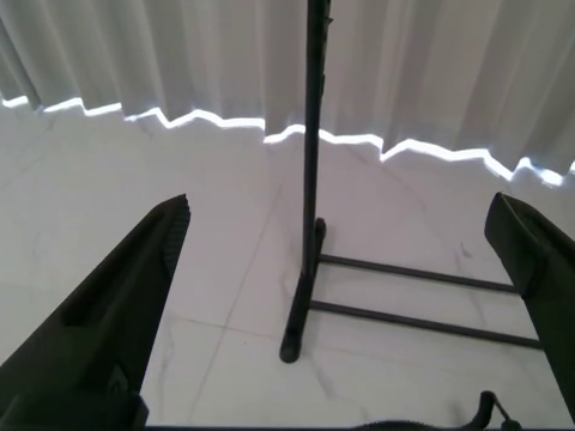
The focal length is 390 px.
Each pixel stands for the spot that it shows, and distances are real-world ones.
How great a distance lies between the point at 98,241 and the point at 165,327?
357 millimetres

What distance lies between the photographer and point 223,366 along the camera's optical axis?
31.30 inches

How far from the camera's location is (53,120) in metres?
1.50

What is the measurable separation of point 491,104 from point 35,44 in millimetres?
1589

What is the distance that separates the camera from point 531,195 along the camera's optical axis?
3.787ft

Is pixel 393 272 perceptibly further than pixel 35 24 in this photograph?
No

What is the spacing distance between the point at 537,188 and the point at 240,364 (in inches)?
42.47

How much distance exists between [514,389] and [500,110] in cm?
87.7

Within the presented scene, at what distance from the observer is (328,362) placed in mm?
796

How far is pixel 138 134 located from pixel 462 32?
113.6 cm

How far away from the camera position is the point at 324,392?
75.2 centimetres

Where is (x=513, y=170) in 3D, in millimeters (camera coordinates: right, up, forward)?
(767, 152, 1262)

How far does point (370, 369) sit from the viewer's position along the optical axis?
784 millimetres

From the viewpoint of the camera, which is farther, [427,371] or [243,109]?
[243,109]

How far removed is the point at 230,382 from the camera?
2.524ft

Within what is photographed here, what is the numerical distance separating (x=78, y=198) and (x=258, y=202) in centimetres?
53.8

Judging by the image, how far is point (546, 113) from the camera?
1150mm

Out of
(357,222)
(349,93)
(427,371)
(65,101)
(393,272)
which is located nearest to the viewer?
(427,371)

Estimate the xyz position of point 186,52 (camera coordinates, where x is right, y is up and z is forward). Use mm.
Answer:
(-351, 574, 1370)

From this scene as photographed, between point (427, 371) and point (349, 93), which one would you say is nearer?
point (427, 371)

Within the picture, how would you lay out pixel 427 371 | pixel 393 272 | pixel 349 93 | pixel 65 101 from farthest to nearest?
pixel 65 101 > pixel 349 93 > pixel 393 272 > pixel 427 371

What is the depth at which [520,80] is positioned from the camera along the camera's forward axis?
1.14 metres

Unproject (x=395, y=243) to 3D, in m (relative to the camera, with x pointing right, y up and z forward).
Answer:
(0.299, -0.078, 1.039)
